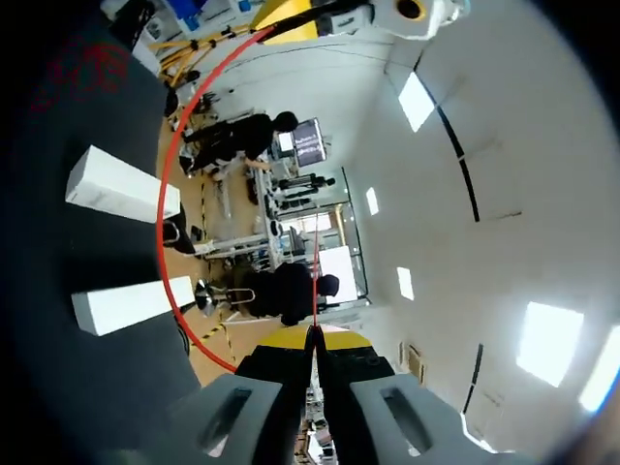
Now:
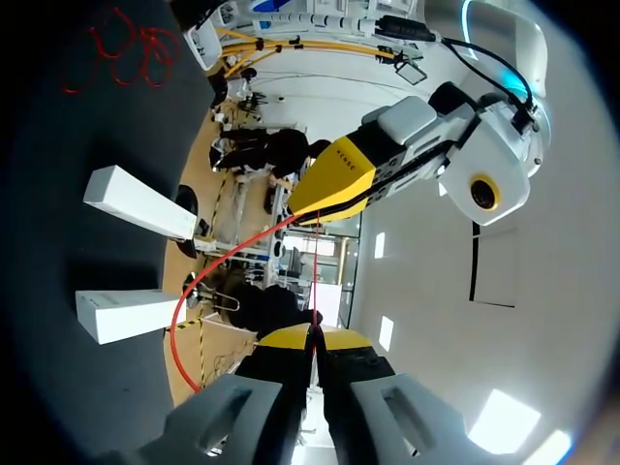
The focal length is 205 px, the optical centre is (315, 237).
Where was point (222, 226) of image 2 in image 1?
[214, 227]
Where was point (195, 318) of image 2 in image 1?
[217, 324]
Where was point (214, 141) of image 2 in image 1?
[181, 150]
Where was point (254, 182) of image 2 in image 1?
[231, 176]
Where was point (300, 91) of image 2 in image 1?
[247, 77]
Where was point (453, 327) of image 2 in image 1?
[468, 253]
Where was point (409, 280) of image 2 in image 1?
[410, 223]
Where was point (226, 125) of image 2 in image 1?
[187, 131]
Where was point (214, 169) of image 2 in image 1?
[189, 175]
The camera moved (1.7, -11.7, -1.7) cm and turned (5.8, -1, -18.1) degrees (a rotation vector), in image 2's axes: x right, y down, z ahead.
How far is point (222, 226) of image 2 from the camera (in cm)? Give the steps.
In image 1: (214, 227)
Lens distortion: too large to triangulate
Depth: about 226.1 cm
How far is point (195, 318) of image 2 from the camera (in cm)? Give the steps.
In image 1: (217, 324)
Lens distortion: too large to triangulate
Depth: about 174.5 cm
